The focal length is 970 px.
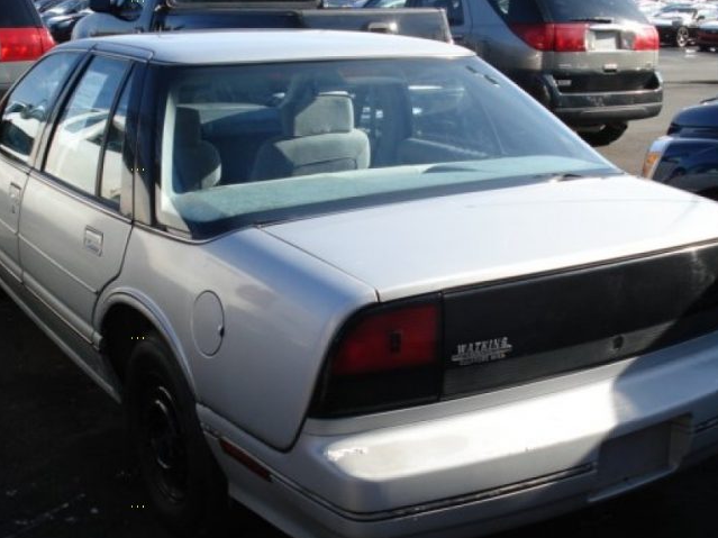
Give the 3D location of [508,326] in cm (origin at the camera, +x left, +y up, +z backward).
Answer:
(-39, -15, -252)

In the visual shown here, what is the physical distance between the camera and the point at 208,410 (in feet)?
9.02

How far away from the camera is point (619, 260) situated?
268cm

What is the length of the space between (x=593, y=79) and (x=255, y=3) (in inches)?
136

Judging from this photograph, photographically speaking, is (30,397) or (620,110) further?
(620,110)

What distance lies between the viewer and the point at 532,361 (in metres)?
2.57

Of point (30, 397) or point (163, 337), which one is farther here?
point (30, 397)

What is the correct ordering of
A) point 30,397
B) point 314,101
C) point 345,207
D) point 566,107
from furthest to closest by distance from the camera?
1. point 566,107
2. point 30,397
3. point 314,101
4. point 345,207

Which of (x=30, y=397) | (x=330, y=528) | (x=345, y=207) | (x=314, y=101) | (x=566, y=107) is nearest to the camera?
(x=330, y=528)

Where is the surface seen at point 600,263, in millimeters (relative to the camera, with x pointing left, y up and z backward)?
(-661, 15, -2651)

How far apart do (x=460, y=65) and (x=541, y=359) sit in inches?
67.5

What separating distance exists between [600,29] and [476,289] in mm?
7793

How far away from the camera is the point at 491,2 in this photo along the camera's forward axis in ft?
32.6

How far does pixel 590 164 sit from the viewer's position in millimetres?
3554

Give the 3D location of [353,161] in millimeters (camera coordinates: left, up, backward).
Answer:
(20, 387, -3478)

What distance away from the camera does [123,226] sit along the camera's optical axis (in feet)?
10.7

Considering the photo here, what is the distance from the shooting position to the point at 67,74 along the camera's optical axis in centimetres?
414

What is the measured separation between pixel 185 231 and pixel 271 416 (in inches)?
29.2

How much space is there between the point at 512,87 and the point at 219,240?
67.7 inches

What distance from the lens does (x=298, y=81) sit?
11.6 ft

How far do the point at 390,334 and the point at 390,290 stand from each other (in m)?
0.11

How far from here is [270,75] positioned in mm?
3498
